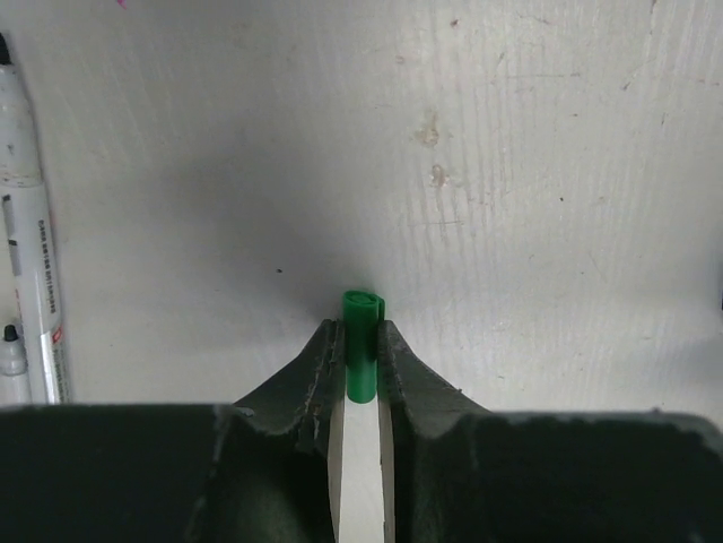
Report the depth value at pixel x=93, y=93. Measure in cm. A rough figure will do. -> about 11 cm
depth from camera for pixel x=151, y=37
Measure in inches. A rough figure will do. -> about 4 in
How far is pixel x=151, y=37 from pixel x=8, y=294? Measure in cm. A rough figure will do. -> about 9 cm
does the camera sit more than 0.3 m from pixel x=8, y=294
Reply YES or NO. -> NO
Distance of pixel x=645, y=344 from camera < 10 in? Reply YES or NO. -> YES
